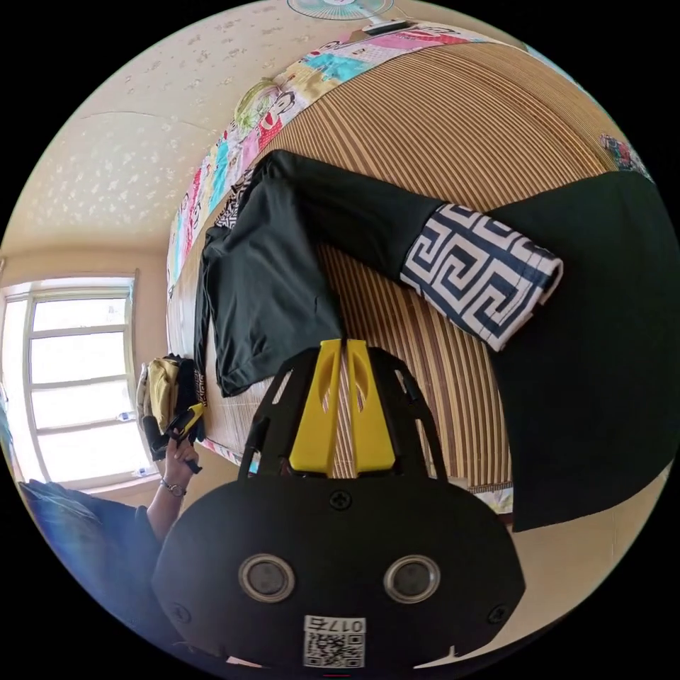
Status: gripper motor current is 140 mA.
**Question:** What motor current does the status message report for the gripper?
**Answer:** 140 mA

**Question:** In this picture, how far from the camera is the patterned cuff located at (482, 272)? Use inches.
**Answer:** 5.0 in

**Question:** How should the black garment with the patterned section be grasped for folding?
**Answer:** Pinch the fabric gently at an edge.

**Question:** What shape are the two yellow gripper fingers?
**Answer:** They are elongated and taper towards narrow tips.

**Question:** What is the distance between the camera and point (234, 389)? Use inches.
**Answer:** 19.7 in

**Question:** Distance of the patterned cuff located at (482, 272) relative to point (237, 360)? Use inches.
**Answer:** 20.5 in

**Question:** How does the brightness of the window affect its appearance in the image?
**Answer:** The window panes are overexposed and appear almost entirely white.

